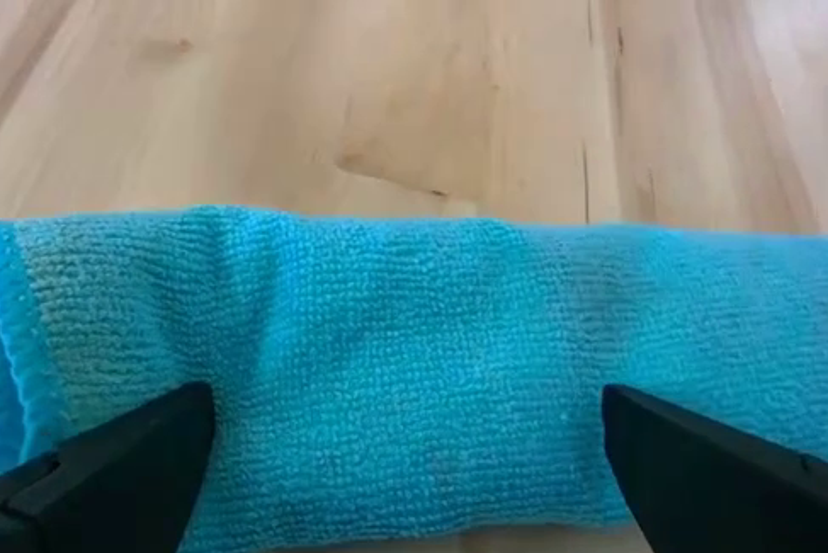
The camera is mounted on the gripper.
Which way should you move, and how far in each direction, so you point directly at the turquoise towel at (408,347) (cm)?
0.0 cm left / 1.2 cm up
